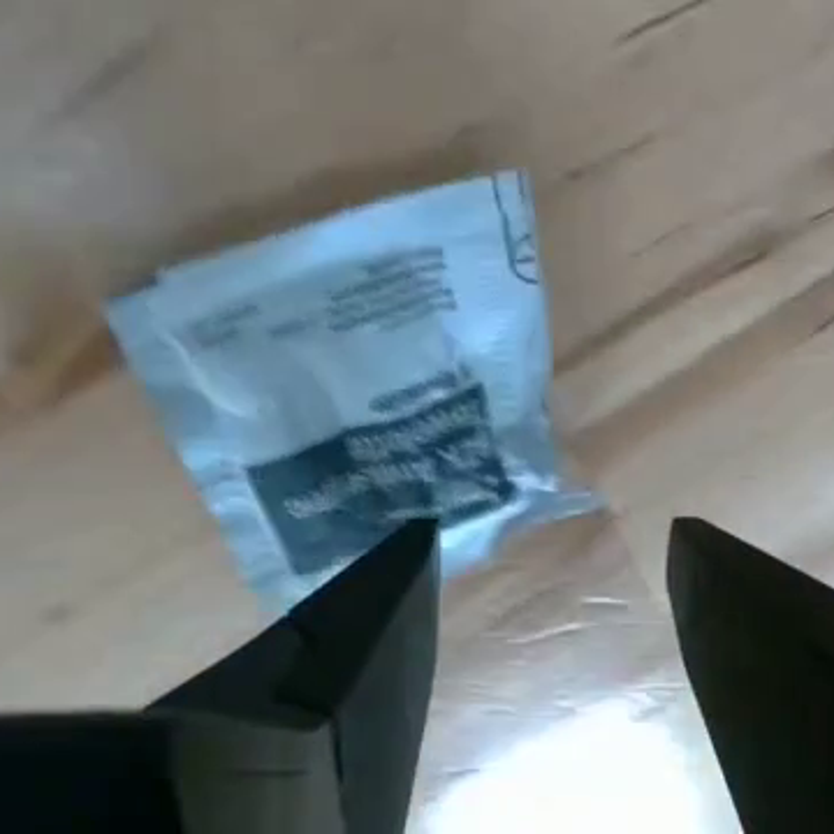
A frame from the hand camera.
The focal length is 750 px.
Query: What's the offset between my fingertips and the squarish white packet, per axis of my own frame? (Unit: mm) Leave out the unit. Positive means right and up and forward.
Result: (-30, +19, +2)
